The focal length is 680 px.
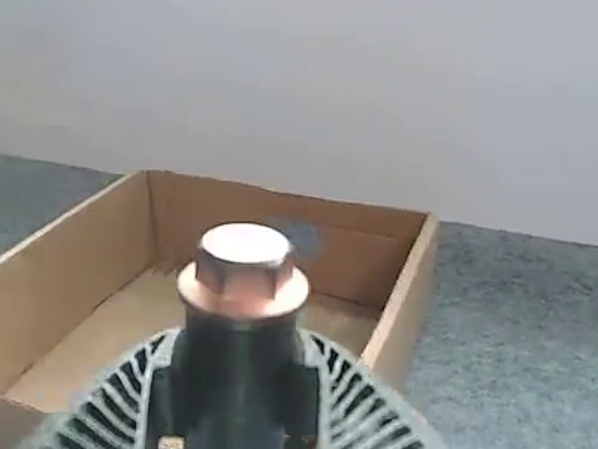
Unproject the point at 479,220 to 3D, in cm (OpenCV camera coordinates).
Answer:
(12.6, -0.3, 47.8)

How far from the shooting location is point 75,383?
1.147ft

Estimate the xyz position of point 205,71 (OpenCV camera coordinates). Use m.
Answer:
(-0.067, -0.111, 0.489)

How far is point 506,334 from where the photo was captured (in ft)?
1.249

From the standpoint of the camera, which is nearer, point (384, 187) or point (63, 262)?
point (63, 262)

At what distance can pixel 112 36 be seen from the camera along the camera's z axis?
1.647ft

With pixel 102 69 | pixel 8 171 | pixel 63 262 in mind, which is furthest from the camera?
pixel 8 171

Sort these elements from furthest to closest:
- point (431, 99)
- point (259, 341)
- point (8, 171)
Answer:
point (8, 171) → point (431, 99) → point (259, 341)

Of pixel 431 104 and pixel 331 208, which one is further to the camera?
pixel 431 104

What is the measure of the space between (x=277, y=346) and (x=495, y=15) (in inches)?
13.83

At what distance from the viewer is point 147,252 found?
445mm

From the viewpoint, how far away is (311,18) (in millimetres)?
444

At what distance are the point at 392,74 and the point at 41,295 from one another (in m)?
0.254

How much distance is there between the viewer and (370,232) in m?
0.387

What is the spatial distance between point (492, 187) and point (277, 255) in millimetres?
380

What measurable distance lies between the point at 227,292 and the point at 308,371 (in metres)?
0.020

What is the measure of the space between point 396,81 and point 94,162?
26.8 cm

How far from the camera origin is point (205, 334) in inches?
4.22

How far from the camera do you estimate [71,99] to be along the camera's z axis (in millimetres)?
544

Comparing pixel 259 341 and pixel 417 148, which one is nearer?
pixel 259 341

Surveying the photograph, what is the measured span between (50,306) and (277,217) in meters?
0.135

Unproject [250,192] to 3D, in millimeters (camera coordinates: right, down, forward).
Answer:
(-29, -19, 405)

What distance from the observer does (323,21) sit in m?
0.442
